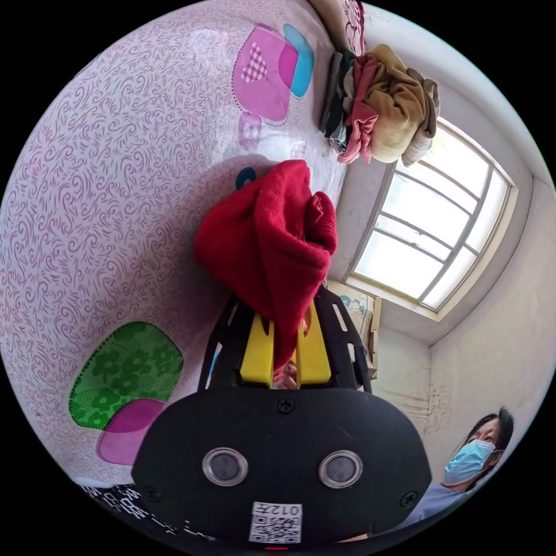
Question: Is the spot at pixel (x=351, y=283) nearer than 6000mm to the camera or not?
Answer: Yes

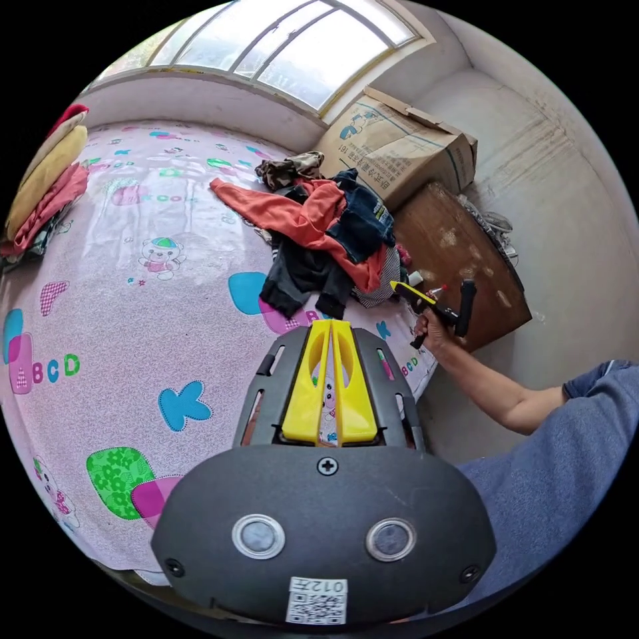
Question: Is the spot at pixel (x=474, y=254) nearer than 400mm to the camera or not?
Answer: No

